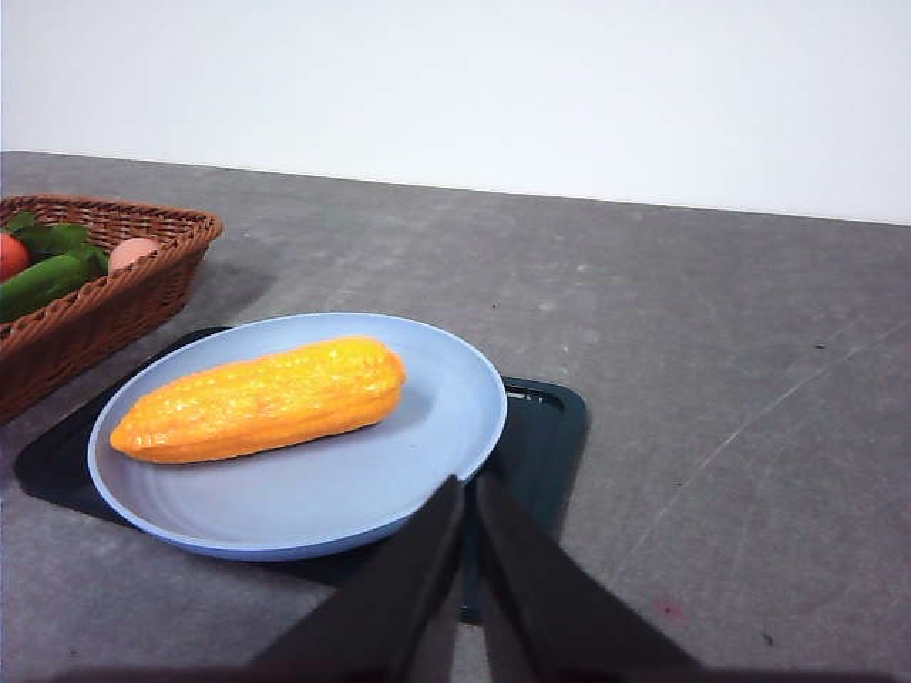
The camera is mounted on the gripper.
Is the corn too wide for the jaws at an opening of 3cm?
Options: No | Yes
Yes
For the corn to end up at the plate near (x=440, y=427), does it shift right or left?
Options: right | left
right
